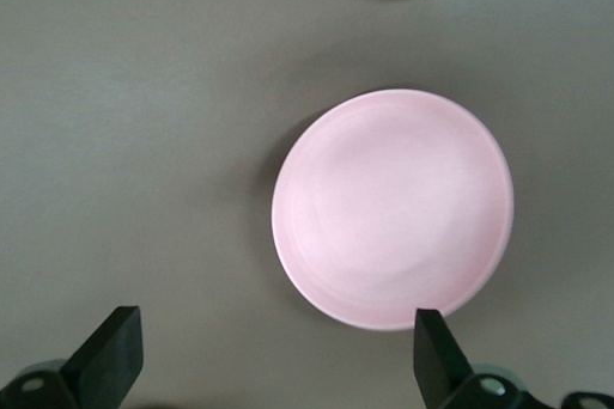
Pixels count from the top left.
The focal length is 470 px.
Prompt: teleop here, will the pink plate fit between the pads at 100 millimetres open? Answer in JSON.
Response: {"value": false}

Prompt: How far does the camera sit from the pink plate in mm? No need to be exact. Answer in JSON.
Response: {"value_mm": 401}

